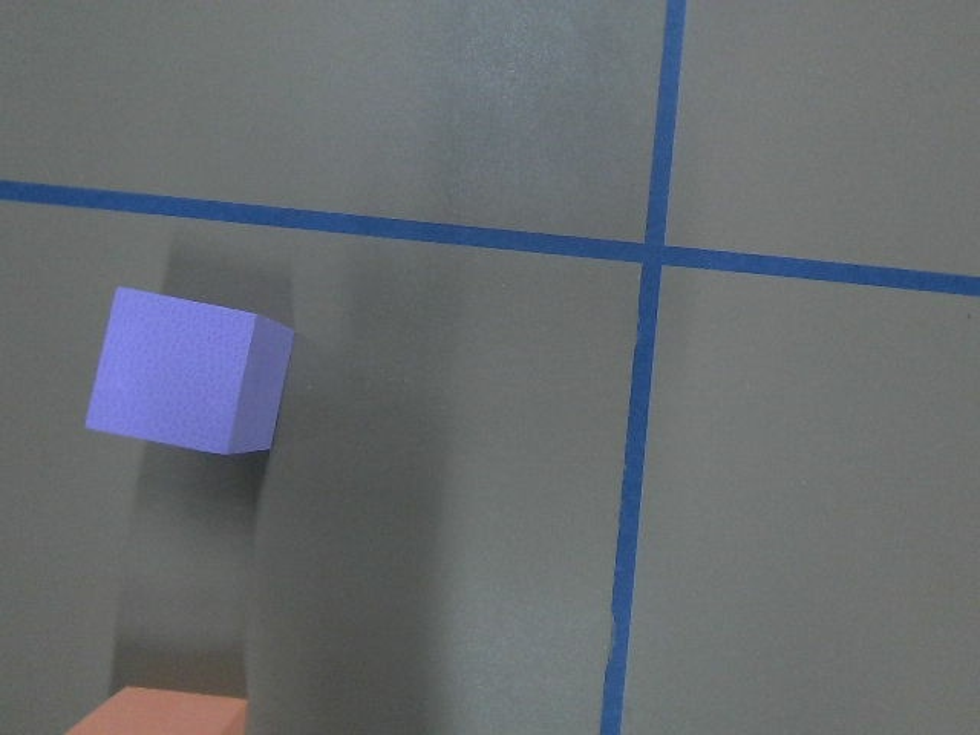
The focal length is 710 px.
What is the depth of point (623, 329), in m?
0.356
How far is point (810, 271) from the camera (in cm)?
35.8
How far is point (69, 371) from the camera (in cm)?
35.2
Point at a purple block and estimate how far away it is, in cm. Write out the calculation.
Position in the image: (192, 374)
Edge pixels: (101, 356), (281, 392)
Apparent span = √((281 - 101)² + (392 - 356)²) = 184 px
True span ≈ 7.9 cm
Distance from the camera = focal length · true span / apparent span = 710 · 7.9 / 184 = 30.5 cm
